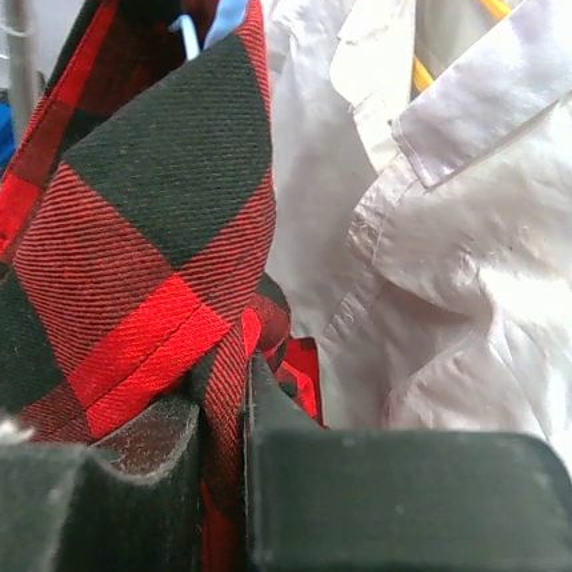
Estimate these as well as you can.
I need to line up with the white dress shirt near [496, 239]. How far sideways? right 13.6 cm
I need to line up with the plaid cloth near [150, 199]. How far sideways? left 1.1 cm
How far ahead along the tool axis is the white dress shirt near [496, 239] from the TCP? roughly 11.4 cm
